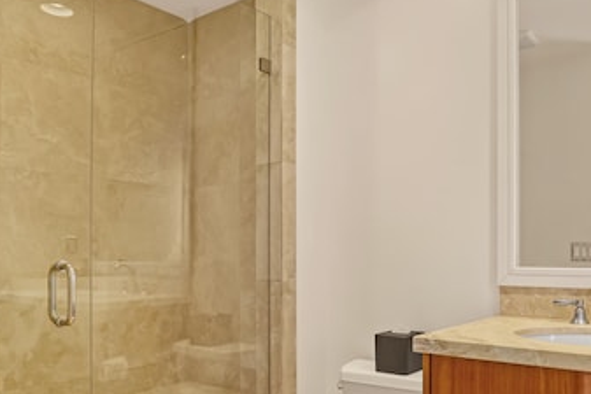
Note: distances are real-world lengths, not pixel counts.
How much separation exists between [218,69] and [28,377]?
1490 millimetres

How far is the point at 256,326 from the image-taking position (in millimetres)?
2233

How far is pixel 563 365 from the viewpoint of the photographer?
1.05 metres

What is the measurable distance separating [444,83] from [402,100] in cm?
18

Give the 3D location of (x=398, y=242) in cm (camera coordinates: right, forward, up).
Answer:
(41, 205, -18)

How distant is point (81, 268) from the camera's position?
90.8 inches

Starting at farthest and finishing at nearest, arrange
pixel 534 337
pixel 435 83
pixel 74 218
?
pixel 74 218, pixel 435 83, pixel 534 337

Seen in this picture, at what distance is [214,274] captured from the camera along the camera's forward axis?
2.37 metres

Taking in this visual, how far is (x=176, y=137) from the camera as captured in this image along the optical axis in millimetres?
2521

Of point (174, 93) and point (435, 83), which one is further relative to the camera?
point (174, 93)

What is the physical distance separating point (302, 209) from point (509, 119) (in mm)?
902

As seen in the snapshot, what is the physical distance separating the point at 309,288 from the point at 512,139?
101 centimetres

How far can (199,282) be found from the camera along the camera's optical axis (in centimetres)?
239

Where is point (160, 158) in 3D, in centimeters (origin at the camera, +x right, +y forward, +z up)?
(-57, 250, 16)

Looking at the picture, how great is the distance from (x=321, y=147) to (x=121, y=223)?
0.88 m

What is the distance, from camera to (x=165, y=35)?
252 cm

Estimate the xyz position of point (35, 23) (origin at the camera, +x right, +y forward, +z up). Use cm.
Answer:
(-101, 242, 68)

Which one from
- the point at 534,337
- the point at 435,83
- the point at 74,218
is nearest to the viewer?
the point at 534,337

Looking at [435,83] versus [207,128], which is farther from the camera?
[207,128]

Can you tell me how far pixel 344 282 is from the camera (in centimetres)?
221

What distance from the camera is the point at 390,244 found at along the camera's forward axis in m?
2.07

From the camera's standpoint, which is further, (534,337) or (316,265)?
(316,265)

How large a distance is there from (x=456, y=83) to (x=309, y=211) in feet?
2.58
